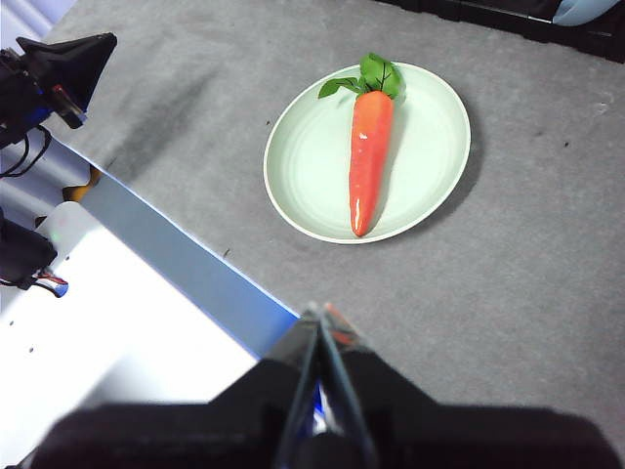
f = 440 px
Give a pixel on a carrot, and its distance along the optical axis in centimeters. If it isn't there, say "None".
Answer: (369, 155), 40 cm
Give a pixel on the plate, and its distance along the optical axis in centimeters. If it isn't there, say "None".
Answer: (312, 165), 45 cm
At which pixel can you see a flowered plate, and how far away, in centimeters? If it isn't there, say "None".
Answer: None
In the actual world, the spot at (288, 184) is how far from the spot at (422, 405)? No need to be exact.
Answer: Estimated: 40 cm.
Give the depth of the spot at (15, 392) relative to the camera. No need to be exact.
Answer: 46 cm or so.
